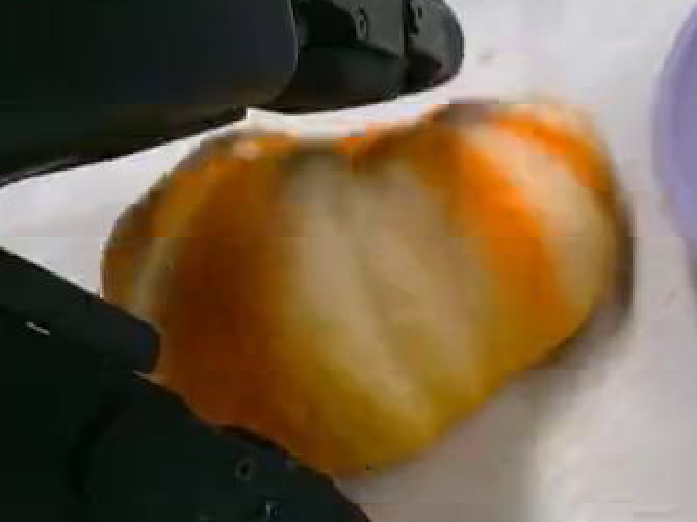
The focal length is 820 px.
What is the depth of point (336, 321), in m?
0.143
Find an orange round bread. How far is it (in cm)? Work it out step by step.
Location: (344, 292)
Opposite edges: (347, 138), (390, 462)
Size in pixels = sqrt((390 - 347)**2 + (462 - 138)**2) = 327 px
True size ~ 6.2 cm
Depth = focal length * true size / size in pixels = 820 * 6.2 / 327 = 15.5 cm
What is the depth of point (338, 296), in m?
0.143
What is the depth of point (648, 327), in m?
0.164
